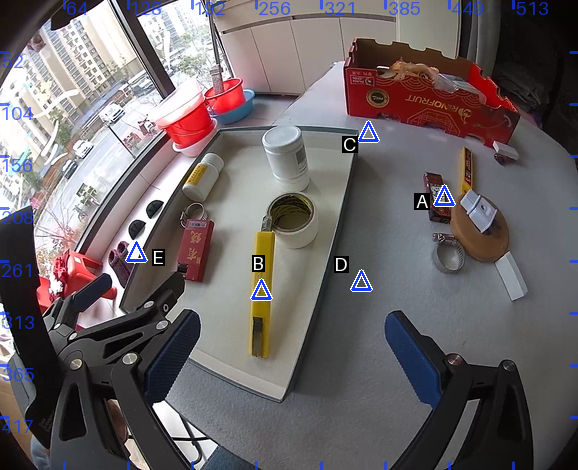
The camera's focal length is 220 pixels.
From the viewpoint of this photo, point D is 20 centimeters away.
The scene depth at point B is 18 centimeters.
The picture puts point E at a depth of 74 centimeters.
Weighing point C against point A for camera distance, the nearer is point A.
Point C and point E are 89 centimeters apart.
